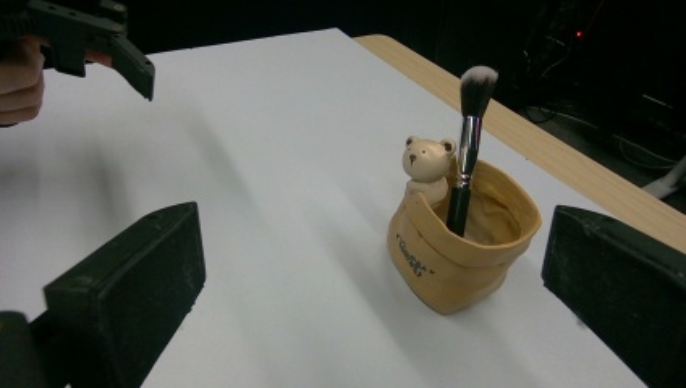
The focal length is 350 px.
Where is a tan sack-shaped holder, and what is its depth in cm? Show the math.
Location: (453, 267)
Endpoints: (399, 269), (533, 202)
Size in the image = √((533 - 399)² + (269 - 202)²) = 150 px
Actual size ≈ 9.4 cm
Depth = focal length × actual size / size in the image = 350 × 9.4 / 150 = 21.9 cm
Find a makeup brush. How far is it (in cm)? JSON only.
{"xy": [479, 76], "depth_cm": 21.7}
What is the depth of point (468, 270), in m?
0.198
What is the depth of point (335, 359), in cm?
21.0
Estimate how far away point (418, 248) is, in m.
0.214
